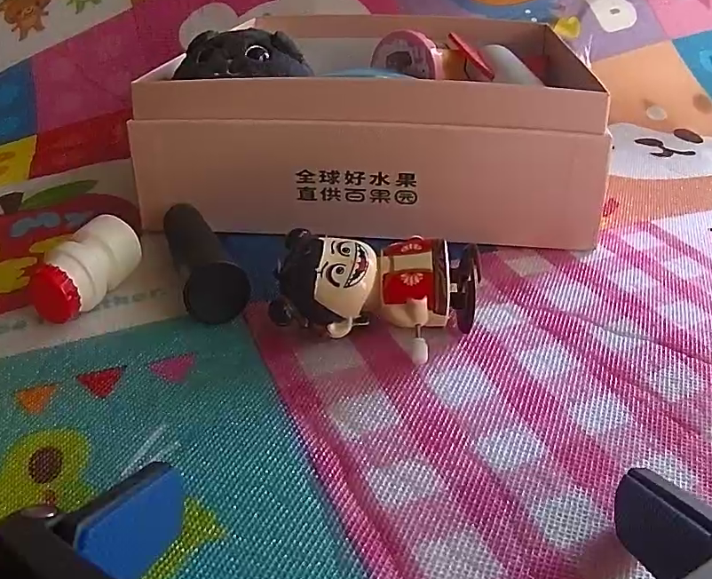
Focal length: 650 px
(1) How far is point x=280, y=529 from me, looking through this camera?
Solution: Close to 0.146 m.
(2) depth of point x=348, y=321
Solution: Roughly 0.206 m from the viewpoint.
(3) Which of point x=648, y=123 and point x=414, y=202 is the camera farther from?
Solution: Point x=648, y=123 is the more distant one.
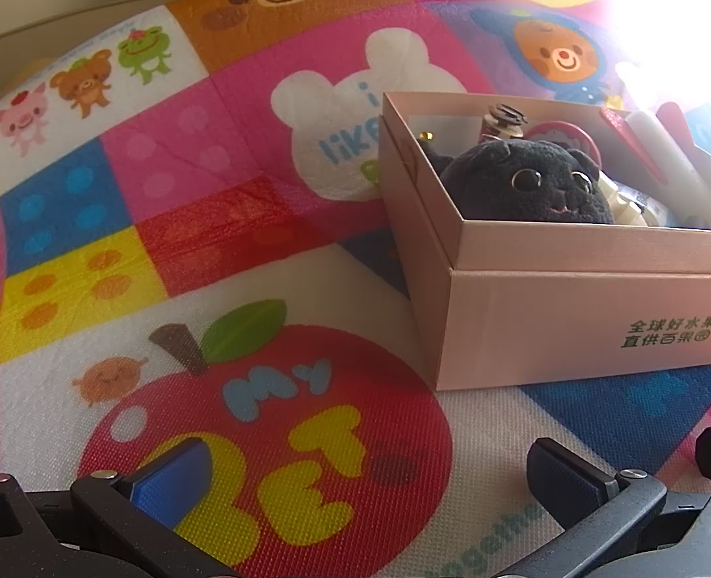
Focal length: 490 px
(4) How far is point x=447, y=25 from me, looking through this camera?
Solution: Close to 0.371 m.
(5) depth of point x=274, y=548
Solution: Roughly 0.125 m from the viewpoint.
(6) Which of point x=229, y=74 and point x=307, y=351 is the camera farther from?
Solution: Point x=229, y=74 is the more distant one.
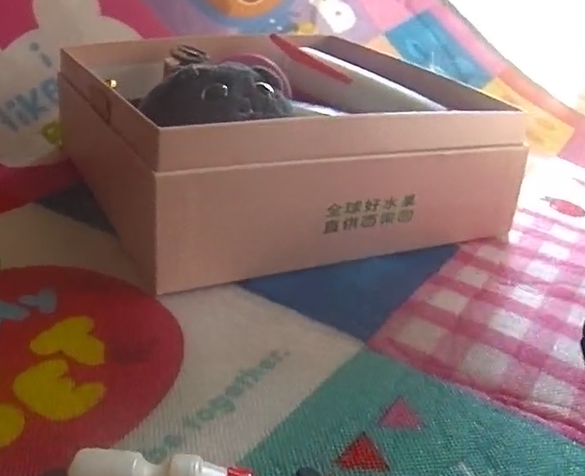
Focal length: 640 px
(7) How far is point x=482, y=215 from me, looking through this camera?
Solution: Close to 0.323 m.
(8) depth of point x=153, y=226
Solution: Roughly 0.241 m from the viewpoint.
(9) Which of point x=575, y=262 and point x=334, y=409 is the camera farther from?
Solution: Point x=575, y=262 is the more distant one.
